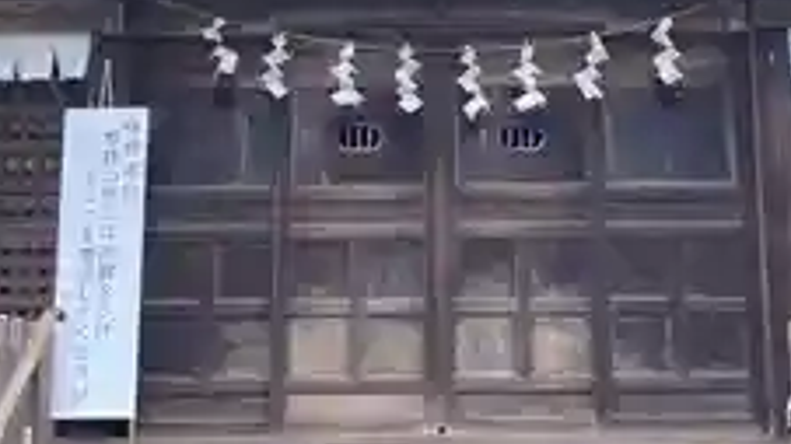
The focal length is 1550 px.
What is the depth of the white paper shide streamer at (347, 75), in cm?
706.2
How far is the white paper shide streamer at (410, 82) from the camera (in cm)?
718.0
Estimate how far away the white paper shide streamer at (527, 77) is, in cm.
706.6
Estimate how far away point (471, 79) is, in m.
7.172
